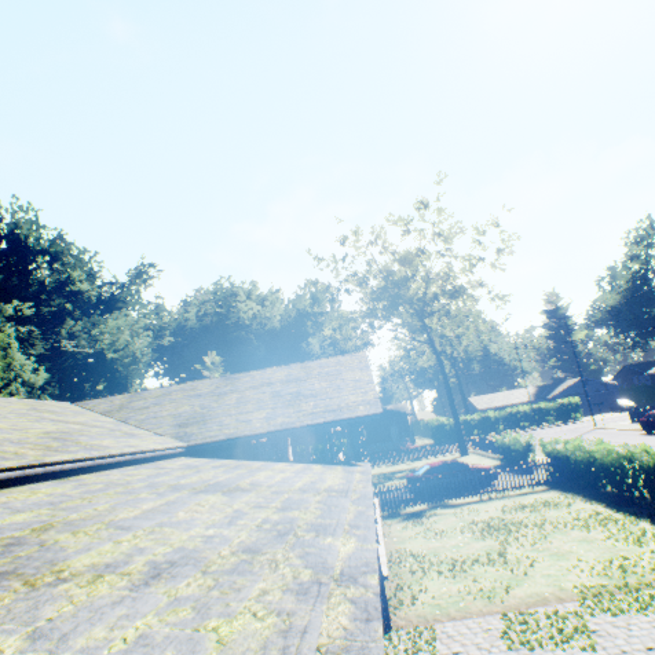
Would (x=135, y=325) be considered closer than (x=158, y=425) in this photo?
No

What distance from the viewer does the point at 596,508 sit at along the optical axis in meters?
15.4

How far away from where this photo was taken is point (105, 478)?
601 cm

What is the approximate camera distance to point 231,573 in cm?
243

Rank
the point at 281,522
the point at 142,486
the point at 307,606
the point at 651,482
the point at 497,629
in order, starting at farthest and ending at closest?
1. the point at 651,482
2. the point at 497,629
3. the point at 142,486
4. the point at 281,522
5. the point at 307,606

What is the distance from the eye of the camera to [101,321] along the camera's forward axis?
1571 inches

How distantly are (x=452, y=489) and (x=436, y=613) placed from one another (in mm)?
14206

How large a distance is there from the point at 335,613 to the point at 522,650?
7.93 meters

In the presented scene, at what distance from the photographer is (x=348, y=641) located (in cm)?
169

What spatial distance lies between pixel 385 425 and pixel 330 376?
199ft

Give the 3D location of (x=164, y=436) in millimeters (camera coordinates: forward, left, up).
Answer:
(10402, 3786, -2585)

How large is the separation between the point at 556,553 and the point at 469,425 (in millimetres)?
48591

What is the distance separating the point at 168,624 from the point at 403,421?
7182 cm

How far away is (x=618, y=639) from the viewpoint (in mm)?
7364

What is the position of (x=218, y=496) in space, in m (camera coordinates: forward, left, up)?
(4.85, 1.19, -1.86)

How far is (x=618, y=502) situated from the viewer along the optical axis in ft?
50.8

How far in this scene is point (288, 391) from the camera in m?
12.4

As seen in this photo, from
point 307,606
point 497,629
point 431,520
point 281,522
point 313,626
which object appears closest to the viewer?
point 313,626

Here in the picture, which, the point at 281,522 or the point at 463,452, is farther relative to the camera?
the point at 463,452

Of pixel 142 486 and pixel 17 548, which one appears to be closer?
pixel 17 548

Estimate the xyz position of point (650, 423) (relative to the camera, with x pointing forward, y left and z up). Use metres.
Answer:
(32.17, -24.30, -7.28)

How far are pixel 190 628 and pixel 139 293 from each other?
176ft

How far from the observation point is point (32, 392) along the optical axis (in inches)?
1546
